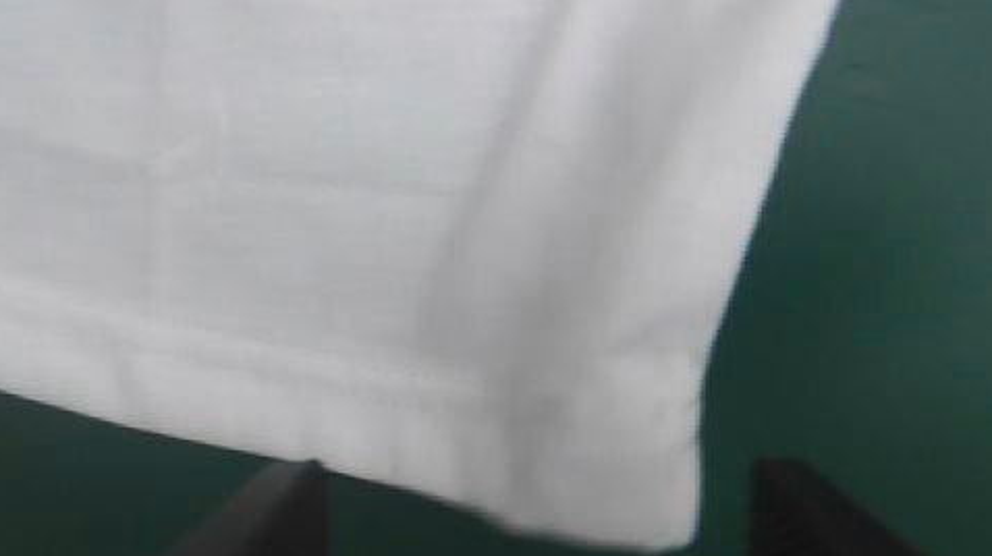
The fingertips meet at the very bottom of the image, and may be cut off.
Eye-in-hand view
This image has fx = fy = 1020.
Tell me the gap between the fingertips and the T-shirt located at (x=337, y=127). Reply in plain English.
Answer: 91 millimetres away.
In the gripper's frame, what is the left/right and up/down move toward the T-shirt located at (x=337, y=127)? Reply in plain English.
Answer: Go 34 millimetres left and 31 millimetres up.
